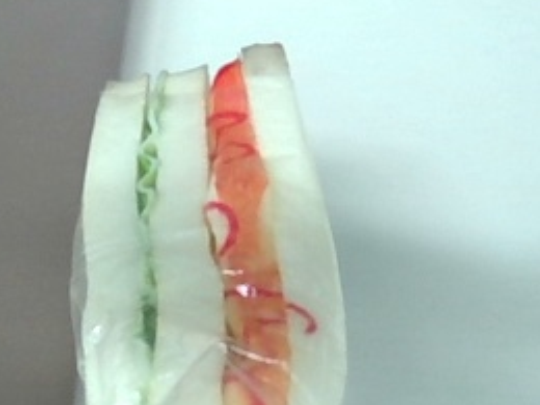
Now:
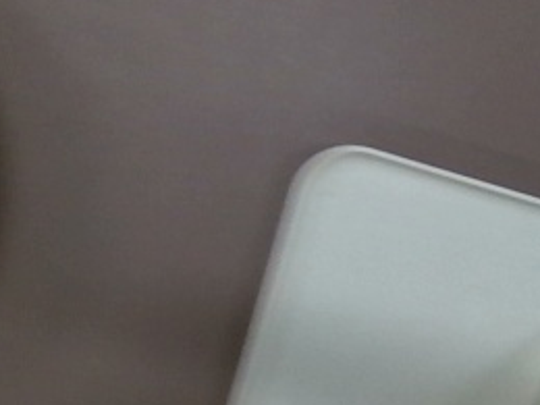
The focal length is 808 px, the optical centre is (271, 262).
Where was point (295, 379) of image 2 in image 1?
hidden
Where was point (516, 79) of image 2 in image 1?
out of view
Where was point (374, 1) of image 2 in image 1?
out of view
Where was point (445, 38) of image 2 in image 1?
out of view
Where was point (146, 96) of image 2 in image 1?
out of view
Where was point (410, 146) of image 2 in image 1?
out of view
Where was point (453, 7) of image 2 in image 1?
out of view
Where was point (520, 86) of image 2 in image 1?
out of view
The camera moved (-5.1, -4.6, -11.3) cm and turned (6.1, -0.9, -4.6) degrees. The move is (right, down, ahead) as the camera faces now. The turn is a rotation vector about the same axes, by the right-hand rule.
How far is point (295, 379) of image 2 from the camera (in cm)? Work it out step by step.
In image 1: hidden, so can't triangulate
Depth by eye ≈ 47.4 cm
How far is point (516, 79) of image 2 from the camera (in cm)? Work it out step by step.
In image 1: out of view, so can't triangulate
Depth by eye ≈ 44.8 cm
